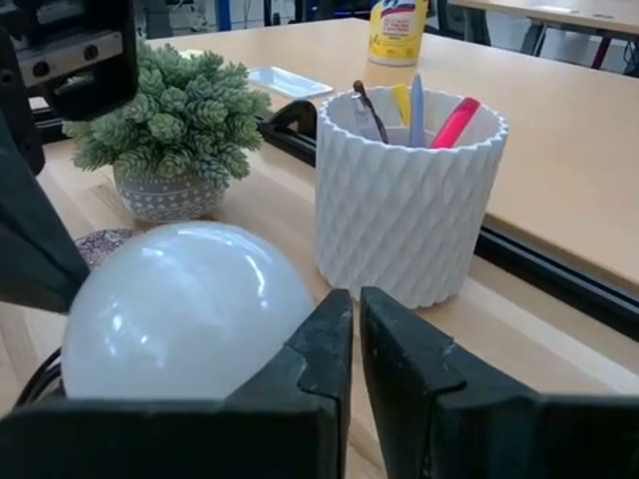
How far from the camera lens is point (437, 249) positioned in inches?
10.35

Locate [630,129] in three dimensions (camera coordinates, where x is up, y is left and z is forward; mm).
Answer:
(155, -439, 615)

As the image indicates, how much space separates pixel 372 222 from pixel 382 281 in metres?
0.042

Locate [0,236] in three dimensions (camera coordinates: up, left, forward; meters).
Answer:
(0.001, 0.067, 0.092)

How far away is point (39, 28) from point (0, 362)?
19.1cm

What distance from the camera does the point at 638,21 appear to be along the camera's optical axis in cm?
159.6

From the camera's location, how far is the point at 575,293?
29.8cm

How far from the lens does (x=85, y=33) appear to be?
0.537 feet

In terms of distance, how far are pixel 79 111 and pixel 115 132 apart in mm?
116

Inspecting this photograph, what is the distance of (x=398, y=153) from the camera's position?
0.224 metres

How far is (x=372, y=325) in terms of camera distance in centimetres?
9.1

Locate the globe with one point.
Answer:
(187, 309)

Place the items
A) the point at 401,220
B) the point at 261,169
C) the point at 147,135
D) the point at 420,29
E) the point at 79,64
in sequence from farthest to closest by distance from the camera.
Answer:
the point at 420,29, the point at 261,169, the point at 147,135, the point at 401,220, the point at 79,64

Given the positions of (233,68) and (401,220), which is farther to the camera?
(233,68)

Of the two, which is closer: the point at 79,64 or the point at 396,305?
the point at 396,305

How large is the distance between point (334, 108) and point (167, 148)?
0.397 feet

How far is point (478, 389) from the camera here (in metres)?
0.060

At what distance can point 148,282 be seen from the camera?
98mm
